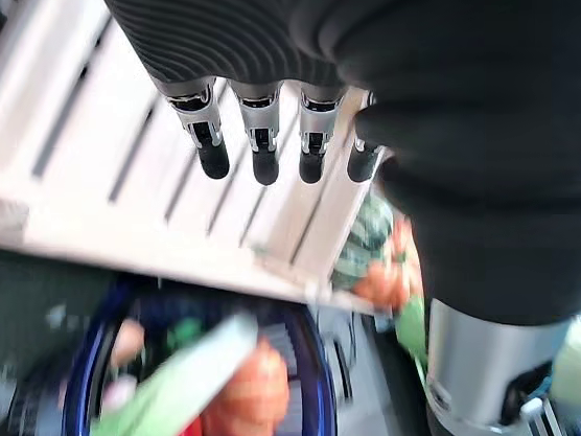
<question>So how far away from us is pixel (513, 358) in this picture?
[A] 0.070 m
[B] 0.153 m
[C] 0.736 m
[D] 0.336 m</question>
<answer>[A]</answer>
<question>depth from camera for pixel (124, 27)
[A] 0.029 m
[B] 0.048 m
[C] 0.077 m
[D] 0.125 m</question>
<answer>[C]</answer>
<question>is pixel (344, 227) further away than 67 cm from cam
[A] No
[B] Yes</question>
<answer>[A]</answer>
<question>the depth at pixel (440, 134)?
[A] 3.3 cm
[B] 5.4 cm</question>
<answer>[B]</answer>
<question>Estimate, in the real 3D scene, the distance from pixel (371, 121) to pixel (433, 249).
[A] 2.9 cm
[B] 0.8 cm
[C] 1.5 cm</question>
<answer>[A]</answer>
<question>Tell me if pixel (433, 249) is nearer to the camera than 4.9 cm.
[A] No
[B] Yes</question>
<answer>[A]</answer>
